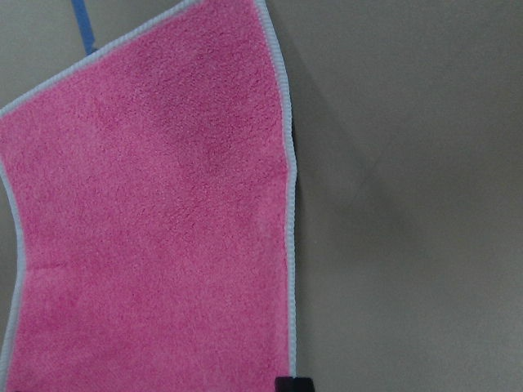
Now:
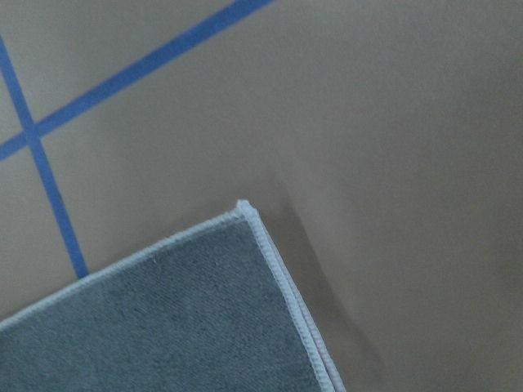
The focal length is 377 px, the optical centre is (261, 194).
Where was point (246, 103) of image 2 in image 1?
out of view
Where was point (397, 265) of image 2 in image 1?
[366, 16]
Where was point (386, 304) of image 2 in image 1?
[352, 53]
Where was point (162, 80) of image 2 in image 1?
out of view
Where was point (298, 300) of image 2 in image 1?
[276, 52]
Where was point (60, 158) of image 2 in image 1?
out of view
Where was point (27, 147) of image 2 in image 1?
out of view
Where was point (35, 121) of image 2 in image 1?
out of view
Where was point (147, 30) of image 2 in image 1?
out of view
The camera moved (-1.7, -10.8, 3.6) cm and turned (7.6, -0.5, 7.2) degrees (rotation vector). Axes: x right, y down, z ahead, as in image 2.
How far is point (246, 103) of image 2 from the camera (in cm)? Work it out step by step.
In image 1: out of view, so can't triangulate
Estimated depth ~ 19.3 cm
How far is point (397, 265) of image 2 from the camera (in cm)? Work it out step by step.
In image 1: (366, 16)
Lens distortion: small
Without the rotation = (366, 16) rotated by (-7.6, 0.5, -7.2) degrees = (345, 62)
Shift in y = 62 - 265 = -203 px
Pixels from centre = 62 - 194 = -132 px
Depth = (focal length * move down - pixels from centre * move ahead) / shift = (377 * (-10.8) - (-132) * 3.6) / (-203) = (-4071.6 - (-475.2)) / (-203) = -3596.4 / (-203) = 17.7 cm
